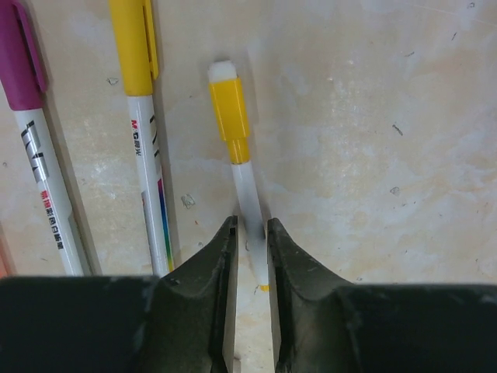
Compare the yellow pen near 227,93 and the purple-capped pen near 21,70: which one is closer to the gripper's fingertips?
yellow pen
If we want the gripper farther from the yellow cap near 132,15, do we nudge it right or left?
right
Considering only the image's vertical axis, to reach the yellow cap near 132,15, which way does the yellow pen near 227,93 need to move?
up
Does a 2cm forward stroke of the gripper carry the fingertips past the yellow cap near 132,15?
nope
